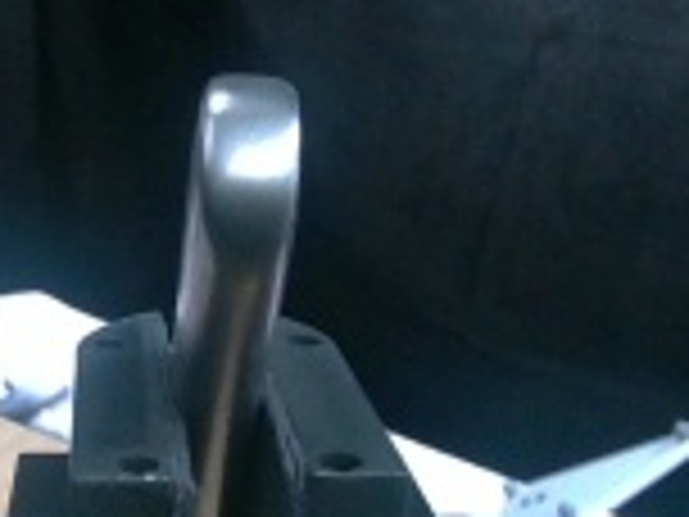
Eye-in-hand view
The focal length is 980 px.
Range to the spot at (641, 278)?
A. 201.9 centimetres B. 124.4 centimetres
B
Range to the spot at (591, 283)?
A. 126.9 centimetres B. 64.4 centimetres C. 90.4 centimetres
A
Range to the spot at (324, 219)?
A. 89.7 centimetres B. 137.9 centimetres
B
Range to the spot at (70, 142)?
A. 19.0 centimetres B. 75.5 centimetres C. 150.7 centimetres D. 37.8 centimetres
C
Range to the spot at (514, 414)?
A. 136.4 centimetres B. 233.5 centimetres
A
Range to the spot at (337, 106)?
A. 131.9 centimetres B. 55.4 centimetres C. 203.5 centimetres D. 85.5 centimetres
A
